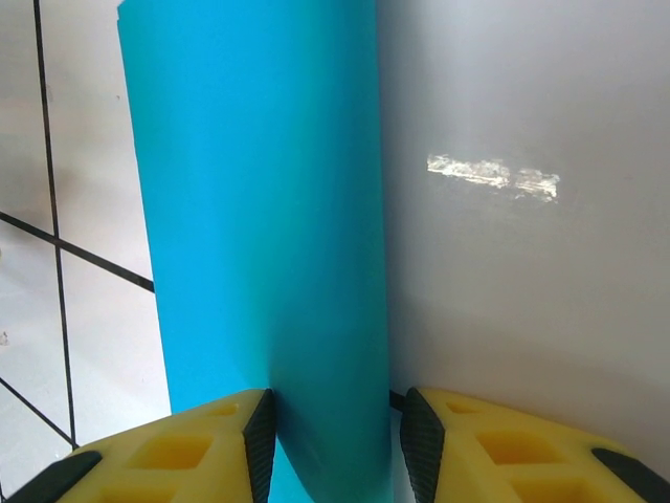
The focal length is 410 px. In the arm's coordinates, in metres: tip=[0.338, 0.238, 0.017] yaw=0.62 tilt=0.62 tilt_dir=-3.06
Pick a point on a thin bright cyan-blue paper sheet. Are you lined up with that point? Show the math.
Thin bright cyan-blue paper sheet: at (254, 96)
Going straight down, the gripper lands at: (343, 408)
Gap right in the image ≈ -0.010 m
Gap up in the image ≈ 0.066 m
Image right, in the arm's axes = (cos(yaw), sin(yaw)) = (cos(0.62), sin(0.62)) = (0.814, 0.581)
Image up, in the arm's axes = (-sin(yaw), cos(yaw)) = (-0.581, 0.814)
Move = gap right * image right + gap up * image up = -0.010 * (0.814, 0.581) + 0.066 * (-0.581, 0.814) = (-0.046, 0.048) m
Target = tip + move = (0.338, 0.238) + (-0.046, 0.048) = (0.292, 0.286) m
Distance to move = sqrt((-0.046)^2 + 0.048^2) = 0.066 m
Lined up (within 0.02 m)? 0.066 >= 0.02, so no
